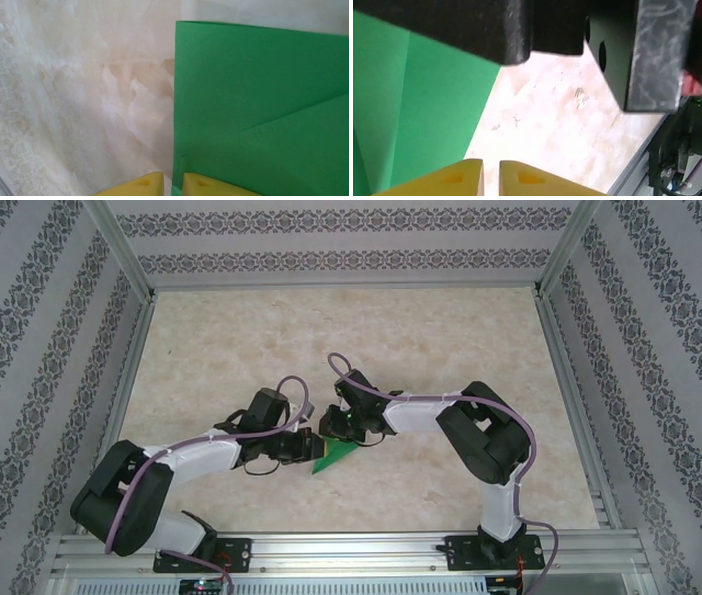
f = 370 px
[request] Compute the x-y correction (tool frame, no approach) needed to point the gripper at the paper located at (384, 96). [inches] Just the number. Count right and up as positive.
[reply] (-1.4, +0.1)
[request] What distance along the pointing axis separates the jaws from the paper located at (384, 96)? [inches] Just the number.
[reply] 1.2
